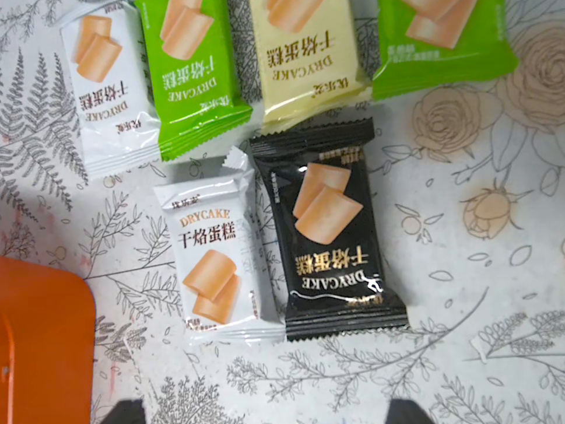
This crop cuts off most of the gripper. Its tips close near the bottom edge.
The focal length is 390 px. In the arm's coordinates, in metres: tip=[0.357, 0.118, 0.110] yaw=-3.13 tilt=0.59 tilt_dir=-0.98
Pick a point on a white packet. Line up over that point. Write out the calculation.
White packet: pixel (120, 126)
Where the gripper would land: (331, 325)
Offset right in the image ≈ -0.110 m
Offset up in the image ≈ 0.087 m
Image right, in the arm's axes = (cos(yaw), sin(yaw)) = (cos(-3.13), sin(-3.13)) = (-1.000, -0.012)
Image up, in the arm's axes = (-sin(yaw), cos(yaw)) = (0.012, -1.000)
Move = offset right * image right + offset up * image up = -0.110 * (-1.000, -0.012) + 0.087 * (0.012, -1.000) = (0.111, -0.086) m
New position = tip + move = (0.357, 0.118) + (0.111, -0.086) = (0.468, 0.032) m
Distance to move = sqrt(0.111^2 + (-0.086)^2) = 0.140 m
Lined up already (within 0.02 m)? 0.140 >= 0.02, so no
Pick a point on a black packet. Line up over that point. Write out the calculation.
Black packet: pixel (342, 298)
Where the gripper would land: (331, 325)
Offset right in the image ≈ 0.005 m
Offset up in the image ≈ 0.012 m
Image right, in the arm's axes = (cos(yaw), sin(yaw)) = (cos(-3.13), sin(-3.13)) = (-1.000, -0.012)
Image up, in the arm's axes = (-sin(yaw), cos(yaw)) = (0.012, -1.000)
Move = offset right * image right + offset up * image up = 0.005 * (-1.000, -0.012) + 0.012 * (0.012, -1.000) = (-0.005, -0.012) m
New position = tip + move = (0.357, 0.118) + (-0.005, -0.012) = (0.352, 0.106) m
Distance to move = sqrt((-0.005)^2 + (-0.012)^2) = 0.013 m
Lined up already (within 0.02 m)? 0.013 < 0.02, so yes
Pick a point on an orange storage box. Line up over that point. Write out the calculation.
Orange storage box: pixel (23, 305)
Where the gripper would land: (331, 325)
Offset right in the image ≈ -0.148 m
Offset up in the image ≈ 0.001 m
Image right, in the arm's axes = (cos(yaw), sin(yaw)) = (cos(-3.13), sin(-3.13)) = (-1.000, -0.012)
Image up, in the arm's axes = (-sin(yaw), cos(yaw)) = (0.012, -1.000)
Move = offset right * image right + offset up * image up = -0.148 * (-1.000, -0.012) + 0.001 * (0.012, -1.000) = (0.148, 0.001) m
New position = tip + move = (0.357, 0.118) + (0.148, 0.001) = (0.505, 0.119) m
Distance to move = sqrt(0.148^2 + 0.001^2) = 0.148 m
Lined up already (within 0.02 m)? 0.148 >= 0.02, so no
